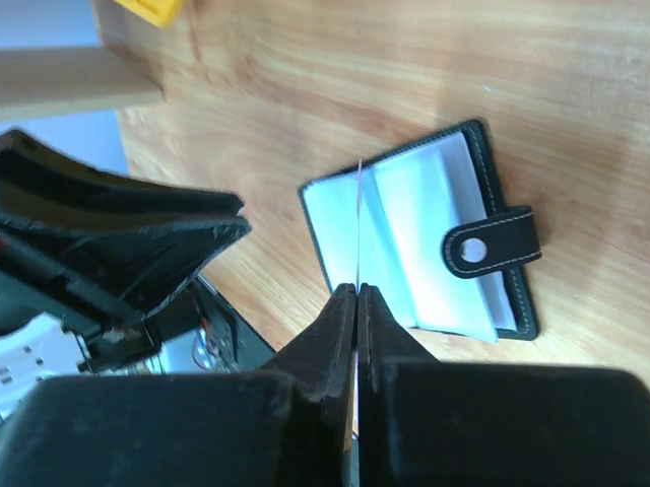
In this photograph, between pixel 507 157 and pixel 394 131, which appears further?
pixel 394 131

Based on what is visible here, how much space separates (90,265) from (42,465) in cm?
21.9

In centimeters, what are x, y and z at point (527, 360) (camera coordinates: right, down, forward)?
(9.8, 5.7, 20.4)

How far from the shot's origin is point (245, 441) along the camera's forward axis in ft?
0.102

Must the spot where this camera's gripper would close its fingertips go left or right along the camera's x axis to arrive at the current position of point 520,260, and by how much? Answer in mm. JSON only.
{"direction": "right", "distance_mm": 75}

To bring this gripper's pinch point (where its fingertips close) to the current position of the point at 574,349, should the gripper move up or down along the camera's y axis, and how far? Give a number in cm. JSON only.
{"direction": "down", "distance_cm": 2.9}

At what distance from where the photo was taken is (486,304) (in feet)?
0.655

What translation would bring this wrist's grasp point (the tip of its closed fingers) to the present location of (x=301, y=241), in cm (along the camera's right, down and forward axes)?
(-2.3, -1.8, 19.4)

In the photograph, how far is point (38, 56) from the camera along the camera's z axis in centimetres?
50.4

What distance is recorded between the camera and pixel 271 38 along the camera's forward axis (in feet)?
0.951

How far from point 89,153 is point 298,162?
0.550m

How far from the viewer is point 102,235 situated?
0.713 ft

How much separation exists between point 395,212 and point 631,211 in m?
0.110

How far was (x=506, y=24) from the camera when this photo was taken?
6.38 inches

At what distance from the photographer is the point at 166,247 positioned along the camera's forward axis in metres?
0.243

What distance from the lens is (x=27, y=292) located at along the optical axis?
0.704ft

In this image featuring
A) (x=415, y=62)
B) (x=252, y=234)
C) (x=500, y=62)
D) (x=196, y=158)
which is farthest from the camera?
(x=196, y=158)

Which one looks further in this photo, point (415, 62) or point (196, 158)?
point (196, 158)

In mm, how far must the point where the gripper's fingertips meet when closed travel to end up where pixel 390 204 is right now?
96

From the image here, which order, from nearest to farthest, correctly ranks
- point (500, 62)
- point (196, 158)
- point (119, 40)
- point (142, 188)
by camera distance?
point (500, 62)
point (142, 188)
point (196, 158)
point (119, 40)

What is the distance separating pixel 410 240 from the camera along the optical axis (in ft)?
0.745

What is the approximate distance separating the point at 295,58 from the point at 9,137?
15.9 centimetres

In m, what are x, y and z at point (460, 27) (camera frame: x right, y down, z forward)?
(0.057, -0.091, 0.178)

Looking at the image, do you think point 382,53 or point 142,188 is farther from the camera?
point 142,188

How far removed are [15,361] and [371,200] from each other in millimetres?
426

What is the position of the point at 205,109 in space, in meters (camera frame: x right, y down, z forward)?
(-0.109, -0.124, 0.408)
